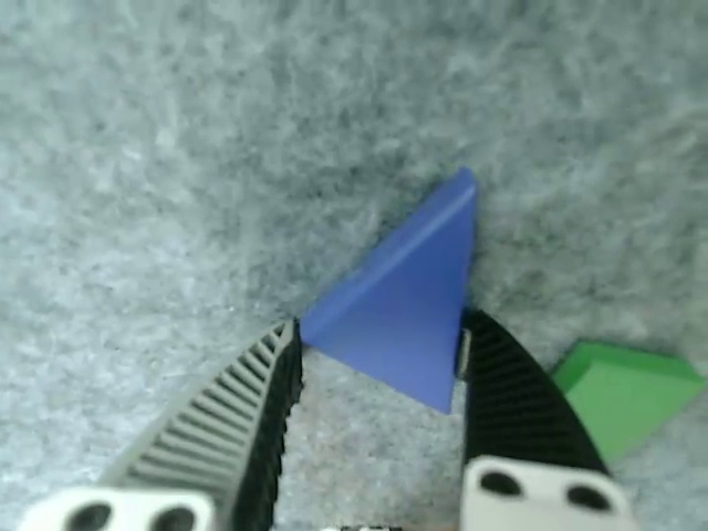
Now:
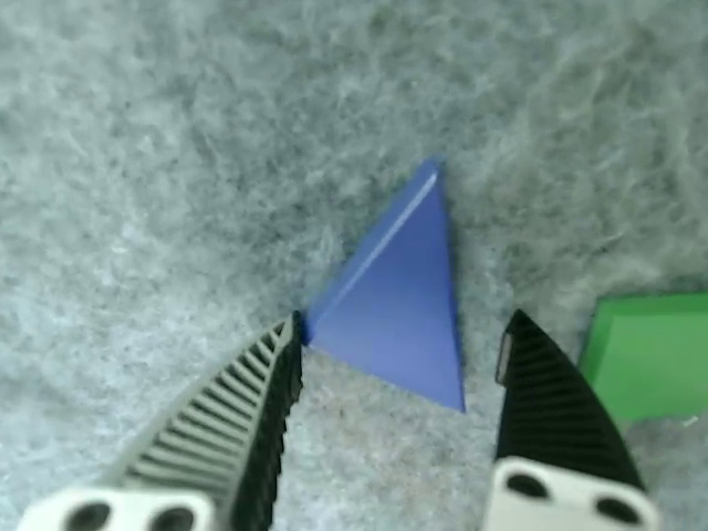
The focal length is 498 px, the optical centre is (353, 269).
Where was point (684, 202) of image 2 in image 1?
[685, 276]
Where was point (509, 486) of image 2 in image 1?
on the gripper
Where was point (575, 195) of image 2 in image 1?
[606, 241]
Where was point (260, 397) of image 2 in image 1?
on the gripper
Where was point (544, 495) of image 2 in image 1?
on the gripper
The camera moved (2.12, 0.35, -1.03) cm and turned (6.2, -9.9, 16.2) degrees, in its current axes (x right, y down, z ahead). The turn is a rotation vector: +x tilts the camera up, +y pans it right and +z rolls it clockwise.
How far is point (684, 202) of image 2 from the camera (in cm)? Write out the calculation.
Match in image 1: (685, 276)
Lens distortion: small
Without the rotation = (685, 276) rotated by (-6.2, 9.9, -16.2) degrees = (819, 215)
Disparity in x = 819 - 684 = 135 px
Pixels from centre = 819 - 353 = 466 px
Depth = (focal length × move right - pixels from centre × move ahead) / disparity = (498 × 2.12 - 466 × (-1.03)) / 135 = (1055.76 - (-479.98)) / 135 = 1535.74 / 135 = 11.4 cm
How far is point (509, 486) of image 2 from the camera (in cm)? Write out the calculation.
Match in image 1: it moves with the camera, so can't triangulate
Estimated depth ≈ 7.6 cm
